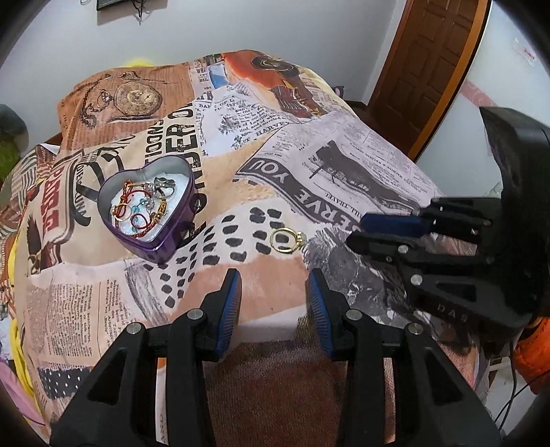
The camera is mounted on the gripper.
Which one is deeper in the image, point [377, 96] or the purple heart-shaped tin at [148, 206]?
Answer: point [377, 96]
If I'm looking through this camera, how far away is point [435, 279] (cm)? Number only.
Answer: 8.6
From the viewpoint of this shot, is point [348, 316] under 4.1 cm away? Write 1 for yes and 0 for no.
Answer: 0
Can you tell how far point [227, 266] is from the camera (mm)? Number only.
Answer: 131
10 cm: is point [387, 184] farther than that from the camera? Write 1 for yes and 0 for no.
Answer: 1
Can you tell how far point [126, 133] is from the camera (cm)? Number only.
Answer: 33.2
